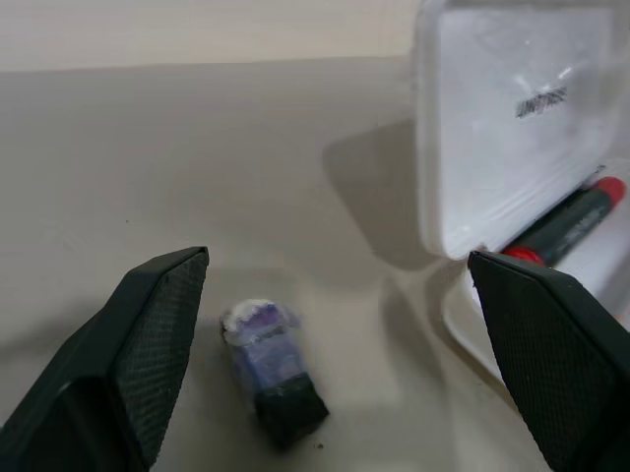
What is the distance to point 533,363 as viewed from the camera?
7.4 centimetres

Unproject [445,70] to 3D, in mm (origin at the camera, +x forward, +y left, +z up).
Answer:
(100, -34, 44)

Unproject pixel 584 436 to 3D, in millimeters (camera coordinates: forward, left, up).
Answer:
(62, -44, -32)

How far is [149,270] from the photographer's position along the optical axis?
0.08 meters

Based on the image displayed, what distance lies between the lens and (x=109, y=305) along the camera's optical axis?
0.07m

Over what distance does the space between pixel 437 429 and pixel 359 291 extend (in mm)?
49

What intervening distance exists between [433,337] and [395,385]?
0.081 ft

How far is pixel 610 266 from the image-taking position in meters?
0.15

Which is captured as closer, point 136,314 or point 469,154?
point 136,314

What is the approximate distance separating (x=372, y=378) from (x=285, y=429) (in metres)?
0.04

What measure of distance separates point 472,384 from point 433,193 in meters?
0.06

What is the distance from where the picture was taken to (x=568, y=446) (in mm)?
65

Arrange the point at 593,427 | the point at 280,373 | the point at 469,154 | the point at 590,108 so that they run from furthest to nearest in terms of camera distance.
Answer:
the point at 590,108, the point at 469,154, the point at 280,373, the point at 593,427

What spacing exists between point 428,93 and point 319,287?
2.79 inches

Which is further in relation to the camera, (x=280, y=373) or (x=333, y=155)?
(x=333, y=155)

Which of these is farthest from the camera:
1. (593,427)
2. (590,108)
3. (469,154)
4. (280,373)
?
(590,108)

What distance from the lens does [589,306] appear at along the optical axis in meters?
0.07

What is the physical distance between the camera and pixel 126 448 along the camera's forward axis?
0.06 metres

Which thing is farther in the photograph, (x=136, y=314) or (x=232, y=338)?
(x=232, y=338)

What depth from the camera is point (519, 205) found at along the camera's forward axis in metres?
0.14

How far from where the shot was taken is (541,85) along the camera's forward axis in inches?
5.72

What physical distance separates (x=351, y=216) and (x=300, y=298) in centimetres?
5.0

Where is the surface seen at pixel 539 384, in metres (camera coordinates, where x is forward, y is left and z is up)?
(0.072, -0.042, -0.028)
